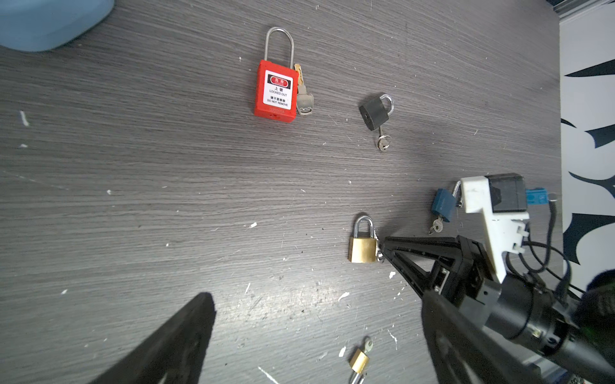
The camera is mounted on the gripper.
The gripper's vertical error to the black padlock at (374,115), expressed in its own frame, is 3.9 cm up.
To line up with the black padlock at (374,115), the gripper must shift right.
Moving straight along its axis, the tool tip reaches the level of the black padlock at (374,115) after 20.9 cm.
